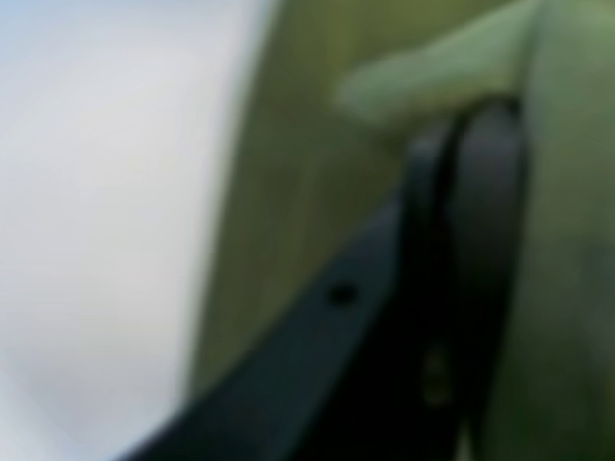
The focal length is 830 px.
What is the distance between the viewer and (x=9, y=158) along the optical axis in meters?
0.28

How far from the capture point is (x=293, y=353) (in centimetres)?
8.0

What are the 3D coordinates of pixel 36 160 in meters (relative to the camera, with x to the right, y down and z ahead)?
(-0.074, -0.021, 0.274)

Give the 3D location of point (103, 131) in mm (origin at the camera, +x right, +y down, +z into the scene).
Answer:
(-55, -29, 265)

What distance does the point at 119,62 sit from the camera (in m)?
0.27

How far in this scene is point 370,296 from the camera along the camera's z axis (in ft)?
0.29

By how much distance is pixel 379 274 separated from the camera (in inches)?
3.60

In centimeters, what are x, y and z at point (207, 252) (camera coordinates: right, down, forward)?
(-2.5, 0.6, 24.1)

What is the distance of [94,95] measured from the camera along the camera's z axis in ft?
0.88

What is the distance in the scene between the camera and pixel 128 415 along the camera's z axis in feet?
0.81

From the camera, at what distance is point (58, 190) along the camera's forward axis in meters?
0.27

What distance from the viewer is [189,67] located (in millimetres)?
256
